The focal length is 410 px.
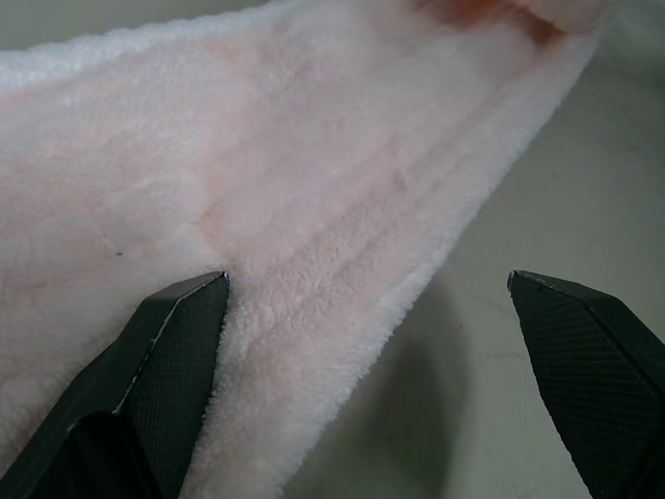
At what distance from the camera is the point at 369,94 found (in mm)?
145

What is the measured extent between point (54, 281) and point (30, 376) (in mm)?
20

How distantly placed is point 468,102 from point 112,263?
5.39 inches

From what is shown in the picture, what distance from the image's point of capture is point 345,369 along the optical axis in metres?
0.089

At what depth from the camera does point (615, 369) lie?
0.214 ft

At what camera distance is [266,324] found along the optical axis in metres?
0.093

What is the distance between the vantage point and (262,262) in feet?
0.335

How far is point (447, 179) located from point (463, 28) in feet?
0.348

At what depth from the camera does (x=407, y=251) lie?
4.33 inches

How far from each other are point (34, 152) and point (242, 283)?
0.193 feet

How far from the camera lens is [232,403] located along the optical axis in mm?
82

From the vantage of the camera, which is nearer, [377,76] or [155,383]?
[155,383]

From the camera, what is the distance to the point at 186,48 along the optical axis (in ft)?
0.428

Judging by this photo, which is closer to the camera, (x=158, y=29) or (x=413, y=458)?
(x=413, y=458)

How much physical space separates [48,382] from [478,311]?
0.104 m

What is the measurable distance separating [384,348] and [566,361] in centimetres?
3.9

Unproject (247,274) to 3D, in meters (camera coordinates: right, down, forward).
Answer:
(-0.021, 0.006, 0.100)

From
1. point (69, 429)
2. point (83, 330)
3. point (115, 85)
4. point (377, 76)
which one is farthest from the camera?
point (377, 76)

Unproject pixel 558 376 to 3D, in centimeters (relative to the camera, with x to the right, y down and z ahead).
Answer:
(4.5, 2.5, 8.1)

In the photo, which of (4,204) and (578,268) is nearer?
(4,204)

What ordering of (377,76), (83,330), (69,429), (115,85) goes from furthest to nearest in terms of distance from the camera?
(377,76) > (115,85) > (83,330) > (69,429)

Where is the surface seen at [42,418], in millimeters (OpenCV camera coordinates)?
(-52, 30, 72)

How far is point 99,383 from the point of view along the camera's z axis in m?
0.060
